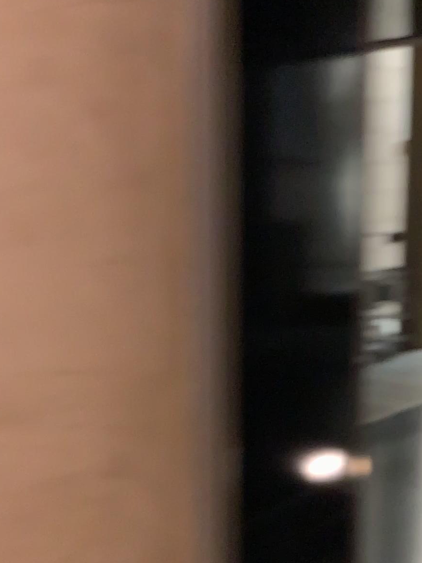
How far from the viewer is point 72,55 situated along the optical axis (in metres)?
0.68

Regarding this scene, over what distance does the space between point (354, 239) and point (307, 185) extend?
11 centimetres

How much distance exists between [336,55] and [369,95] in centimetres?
7

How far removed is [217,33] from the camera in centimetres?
75

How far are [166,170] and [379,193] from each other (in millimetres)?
405

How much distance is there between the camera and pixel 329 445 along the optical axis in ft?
3.34

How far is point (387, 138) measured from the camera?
105 cm

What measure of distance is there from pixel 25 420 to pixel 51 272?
0.13 metres

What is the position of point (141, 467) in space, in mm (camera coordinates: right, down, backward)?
(-68, 180, -754)

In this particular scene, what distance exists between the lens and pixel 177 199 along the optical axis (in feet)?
2.48

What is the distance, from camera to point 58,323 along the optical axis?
69 centimetres

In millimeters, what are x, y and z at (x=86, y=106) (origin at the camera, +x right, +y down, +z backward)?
(-105, -150, -688)

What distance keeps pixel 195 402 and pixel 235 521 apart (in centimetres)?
15

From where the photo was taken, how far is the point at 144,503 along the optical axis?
2.49 ft

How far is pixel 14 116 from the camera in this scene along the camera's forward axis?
0.65 metres

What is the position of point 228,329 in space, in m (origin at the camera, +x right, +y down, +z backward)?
(0.02, 0.05, -0.79)

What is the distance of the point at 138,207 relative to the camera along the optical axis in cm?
73
